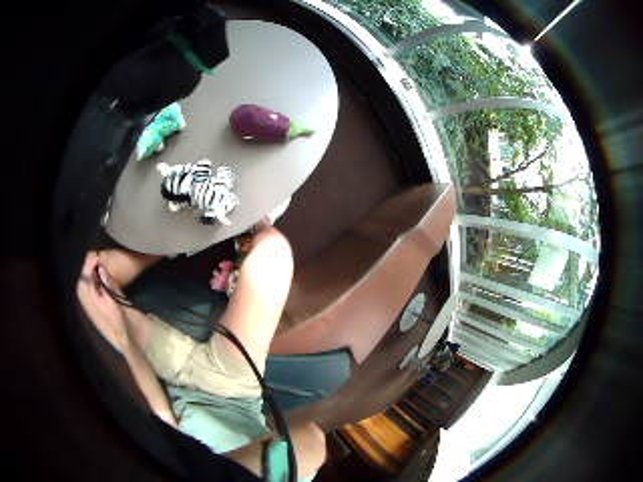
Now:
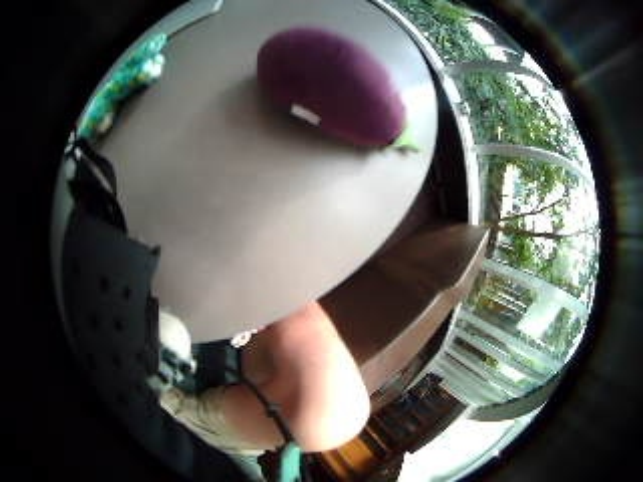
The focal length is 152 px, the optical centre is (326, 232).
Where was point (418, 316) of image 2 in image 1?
[385, 255]
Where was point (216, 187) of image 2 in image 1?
[216, 163]
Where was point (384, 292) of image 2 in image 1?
[357, 246]
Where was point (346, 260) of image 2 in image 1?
[280, 188]
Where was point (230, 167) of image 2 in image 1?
[220, 154]
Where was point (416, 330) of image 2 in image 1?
[387, 269]
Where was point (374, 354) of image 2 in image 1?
[349, 290]
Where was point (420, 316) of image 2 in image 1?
[387, 255]
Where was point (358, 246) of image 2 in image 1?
[286, 180]
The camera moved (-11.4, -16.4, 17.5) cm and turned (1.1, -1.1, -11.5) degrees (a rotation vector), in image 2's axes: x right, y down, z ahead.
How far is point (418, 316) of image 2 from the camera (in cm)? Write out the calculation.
Match in image 1: (385, 255)
Lens distortion: too large to triangulate
Estimated depth ~ 50.6 cm
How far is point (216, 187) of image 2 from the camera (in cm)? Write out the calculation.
Match in image 1: (216, 163)
Lens distortion: too large to triangulate
Estimated depth ~ 12.0 cm
